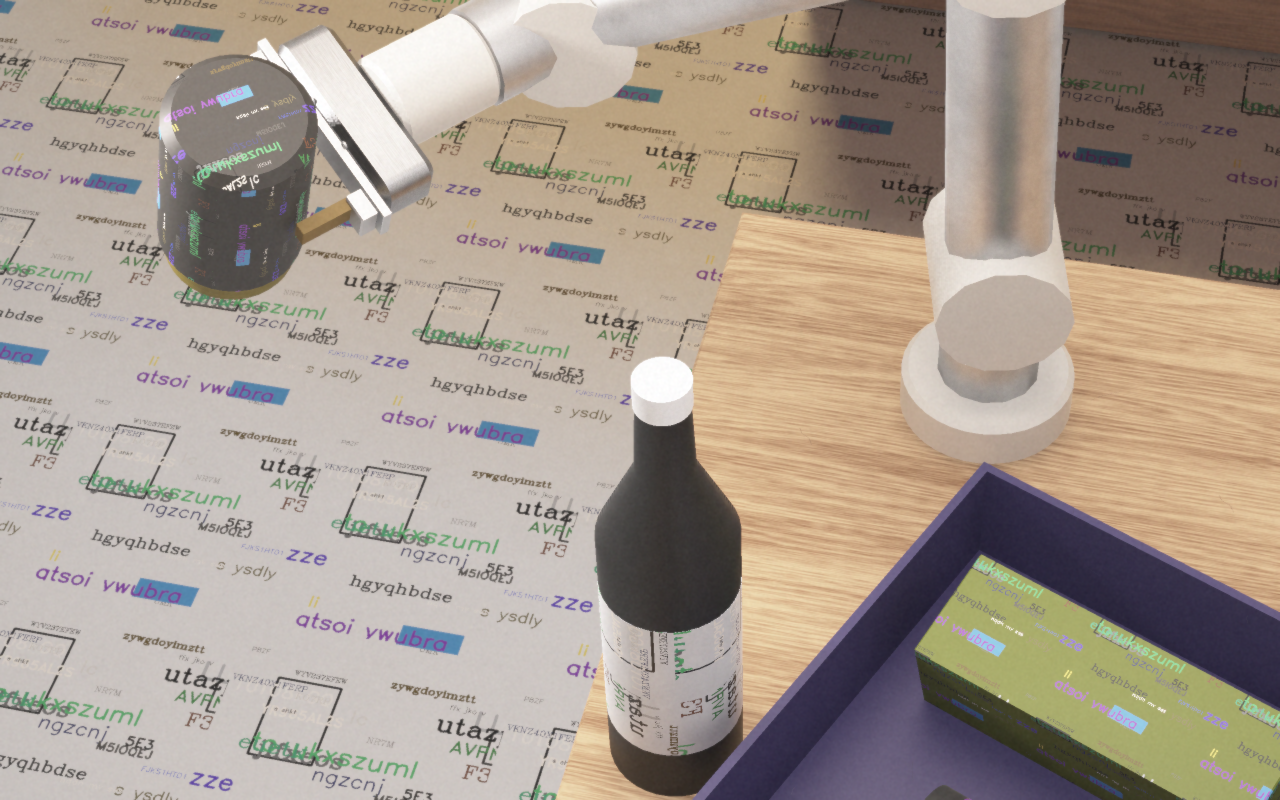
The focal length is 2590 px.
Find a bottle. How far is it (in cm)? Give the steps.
Pixel: (670, 598)
Edges: (597, 577), (741, 576)
Size in the image = √((741 − 597)² + (577 − 576)²) = 144 px
Real size ≈ 7.4 cm
Distance = focal length × real size ÷ size in the image = 2590 × 7.4 ÷ 144 = 133.1 cm
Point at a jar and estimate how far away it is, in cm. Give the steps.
Pixel: (234, 174)
Edges: (158, 175), (311, 178)
Size in the image = √((311 − 158)² + (178 − 175)²) = 153 px
Real size ≈ 8.4 cm
Distance = focal length × real size ÷ size in the image = 2590 × 8.4 ÷ 153 = 142.2 cm
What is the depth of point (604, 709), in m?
1.49
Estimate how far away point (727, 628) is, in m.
1.36
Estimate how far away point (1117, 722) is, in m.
1.39
